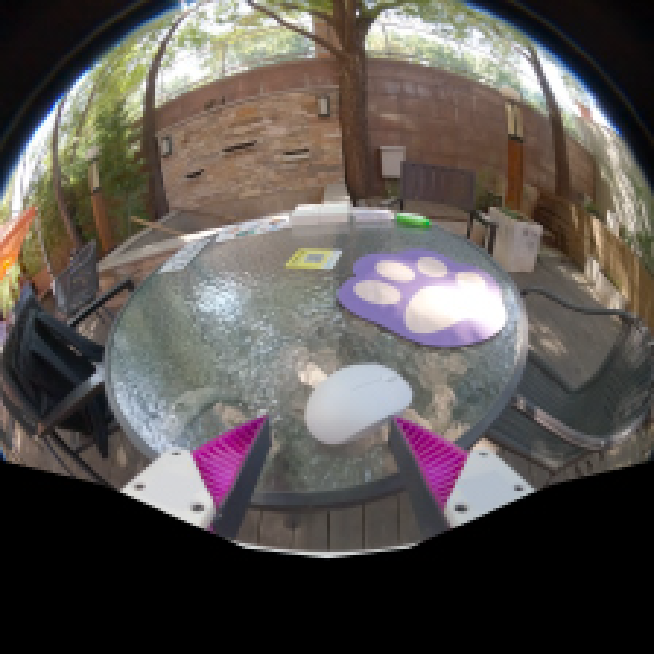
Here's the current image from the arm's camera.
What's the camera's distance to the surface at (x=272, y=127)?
242.1 centimetres.

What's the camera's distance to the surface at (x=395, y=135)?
262.8 centimetres.

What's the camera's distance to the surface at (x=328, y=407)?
20.1 centimetres.

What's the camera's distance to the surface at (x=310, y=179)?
292.1 centimetres.

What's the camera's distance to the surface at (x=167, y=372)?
27.8 centimetres.

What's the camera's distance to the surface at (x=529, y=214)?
280.0 centimetres.

